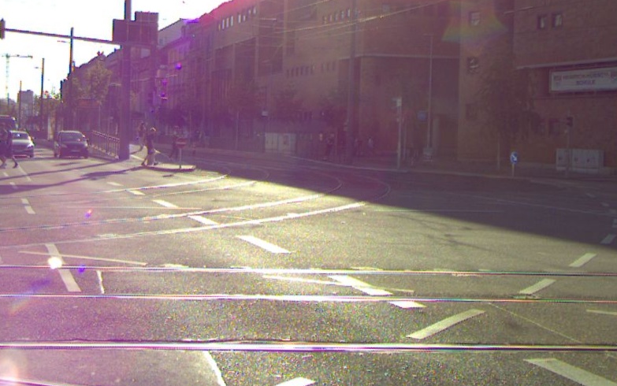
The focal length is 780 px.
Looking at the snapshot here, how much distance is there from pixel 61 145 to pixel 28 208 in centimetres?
2925

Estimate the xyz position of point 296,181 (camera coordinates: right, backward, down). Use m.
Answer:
(-0.44, -25.14, -0.35)

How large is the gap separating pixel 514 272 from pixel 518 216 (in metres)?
7.28

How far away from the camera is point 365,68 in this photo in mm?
68984

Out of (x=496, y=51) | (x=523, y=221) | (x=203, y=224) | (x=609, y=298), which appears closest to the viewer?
(x=609, y=298)

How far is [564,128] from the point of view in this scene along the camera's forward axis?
52862 millimetres

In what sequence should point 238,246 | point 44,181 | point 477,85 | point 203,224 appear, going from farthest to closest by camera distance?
1. point 477,85
2. point 44,181
3. point 203,224
4. point 238,246

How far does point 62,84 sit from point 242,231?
191 ft

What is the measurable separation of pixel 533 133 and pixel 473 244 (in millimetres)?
44938

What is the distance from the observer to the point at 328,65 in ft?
243

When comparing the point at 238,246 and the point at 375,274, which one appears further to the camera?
the point at 238,246

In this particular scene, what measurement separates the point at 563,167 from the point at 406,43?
2697cm

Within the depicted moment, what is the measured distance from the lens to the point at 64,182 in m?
21.8

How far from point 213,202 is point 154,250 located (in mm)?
6859

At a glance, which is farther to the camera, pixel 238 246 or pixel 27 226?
pixel 27 226

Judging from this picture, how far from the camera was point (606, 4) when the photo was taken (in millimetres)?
49838

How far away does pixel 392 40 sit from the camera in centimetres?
6894

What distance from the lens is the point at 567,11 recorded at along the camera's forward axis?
5238 cm

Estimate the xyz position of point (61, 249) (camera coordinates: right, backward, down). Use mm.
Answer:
(-3098, -9512, 711)

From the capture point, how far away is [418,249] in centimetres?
1130

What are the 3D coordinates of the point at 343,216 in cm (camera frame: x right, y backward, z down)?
(59, -1535, 42)

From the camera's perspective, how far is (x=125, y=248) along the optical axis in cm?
983
